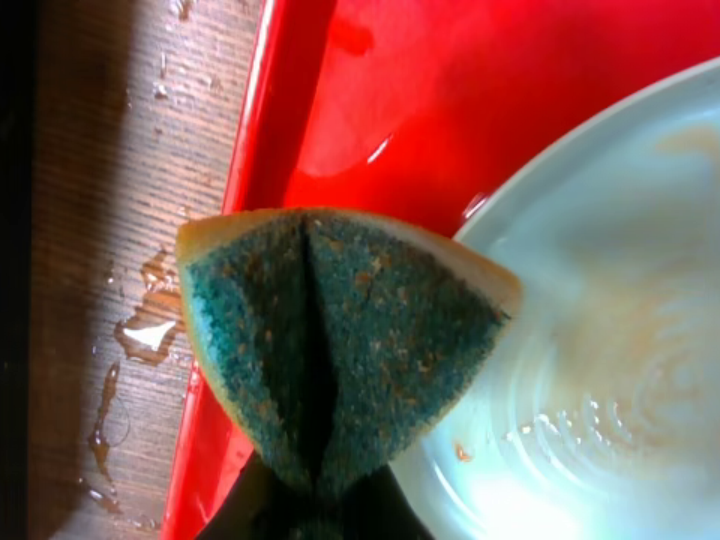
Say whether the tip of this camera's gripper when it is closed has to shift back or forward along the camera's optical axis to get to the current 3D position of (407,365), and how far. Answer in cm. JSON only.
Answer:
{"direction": "back", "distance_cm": 2.6}

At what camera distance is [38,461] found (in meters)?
0.16

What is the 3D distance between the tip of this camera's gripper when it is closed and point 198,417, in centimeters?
6.2

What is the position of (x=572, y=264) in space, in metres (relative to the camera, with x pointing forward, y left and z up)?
(0.133, -0.056, 0.001)

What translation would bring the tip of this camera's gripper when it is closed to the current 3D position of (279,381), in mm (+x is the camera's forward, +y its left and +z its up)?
(-28, 2, 19)

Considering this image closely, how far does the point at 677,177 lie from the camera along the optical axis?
12.6 centimetres

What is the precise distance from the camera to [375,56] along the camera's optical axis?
115 millimetres

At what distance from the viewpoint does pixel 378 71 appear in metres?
0.12

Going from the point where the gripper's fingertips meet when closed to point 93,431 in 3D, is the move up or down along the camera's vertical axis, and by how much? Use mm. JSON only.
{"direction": "down", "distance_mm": 21}

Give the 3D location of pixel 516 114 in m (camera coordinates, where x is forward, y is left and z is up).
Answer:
(0.121, -0.038, 0.038)

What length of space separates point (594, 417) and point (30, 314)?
0.17 metres

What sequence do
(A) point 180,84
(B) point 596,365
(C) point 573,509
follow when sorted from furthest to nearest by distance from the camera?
(C) point 573,509, (B) point 596,365, (A) point 180,84

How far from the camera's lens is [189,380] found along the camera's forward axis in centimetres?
15.0

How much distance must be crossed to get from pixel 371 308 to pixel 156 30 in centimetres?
9.2

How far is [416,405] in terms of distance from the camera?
6.9 cm

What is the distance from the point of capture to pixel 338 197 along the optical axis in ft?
0.42

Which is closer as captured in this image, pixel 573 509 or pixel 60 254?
pixel 60 254

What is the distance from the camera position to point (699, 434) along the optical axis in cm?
15.6

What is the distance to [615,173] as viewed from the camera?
0.12 m

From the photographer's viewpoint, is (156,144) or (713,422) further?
(713,422)

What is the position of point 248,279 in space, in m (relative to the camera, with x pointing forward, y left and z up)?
(0.067, 0.016, -0.001)

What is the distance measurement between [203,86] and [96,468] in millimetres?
136

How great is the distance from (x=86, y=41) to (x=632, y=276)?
15.3cm

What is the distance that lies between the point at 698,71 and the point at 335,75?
0.08 meters

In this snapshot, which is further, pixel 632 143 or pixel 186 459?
pixel 186 459

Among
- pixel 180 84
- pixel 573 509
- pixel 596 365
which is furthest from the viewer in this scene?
pixel 573 509

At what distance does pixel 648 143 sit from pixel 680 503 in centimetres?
12.0
